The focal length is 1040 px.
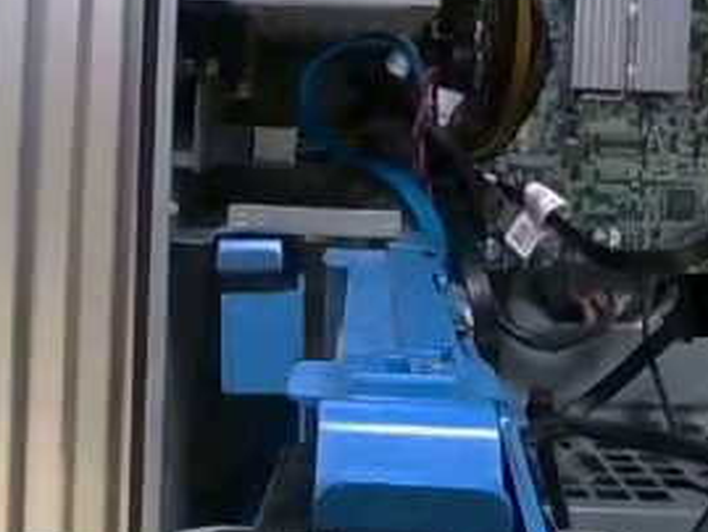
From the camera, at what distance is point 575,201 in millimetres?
401

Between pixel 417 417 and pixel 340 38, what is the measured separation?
0.208m

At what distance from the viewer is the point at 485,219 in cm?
32.6

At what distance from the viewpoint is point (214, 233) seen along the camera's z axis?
267 millimetres

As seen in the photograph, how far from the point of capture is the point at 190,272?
270mm

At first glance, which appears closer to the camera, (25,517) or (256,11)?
(256,11)

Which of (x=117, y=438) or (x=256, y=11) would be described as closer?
(x=256, y=11)

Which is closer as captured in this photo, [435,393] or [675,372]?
[435,393]

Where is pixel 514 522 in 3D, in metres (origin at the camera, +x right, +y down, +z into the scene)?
(0.018, 0.028, 0.120)

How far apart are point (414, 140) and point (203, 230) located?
0.078m

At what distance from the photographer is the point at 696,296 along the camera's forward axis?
9.05 inches

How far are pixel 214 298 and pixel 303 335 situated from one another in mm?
26

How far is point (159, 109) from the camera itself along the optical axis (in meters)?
0.243

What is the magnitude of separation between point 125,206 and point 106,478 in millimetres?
111

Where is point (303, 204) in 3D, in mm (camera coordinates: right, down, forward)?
(-15, -18, 306)

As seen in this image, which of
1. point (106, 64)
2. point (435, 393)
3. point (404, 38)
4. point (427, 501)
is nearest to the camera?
point (427, 501)

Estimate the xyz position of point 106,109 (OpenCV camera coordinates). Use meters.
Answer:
(-0.100, -0.063, 0.413)

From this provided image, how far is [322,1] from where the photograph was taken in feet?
0.812

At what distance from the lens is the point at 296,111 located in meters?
0.327

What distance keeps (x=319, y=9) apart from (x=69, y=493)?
0.262 meters

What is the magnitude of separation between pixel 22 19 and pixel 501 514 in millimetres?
353

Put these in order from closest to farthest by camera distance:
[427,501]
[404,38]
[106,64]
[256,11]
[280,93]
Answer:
[427,501]
[256,11]
[404,38]
[280,93]
[106,64]

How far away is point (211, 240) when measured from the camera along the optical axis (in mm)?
266
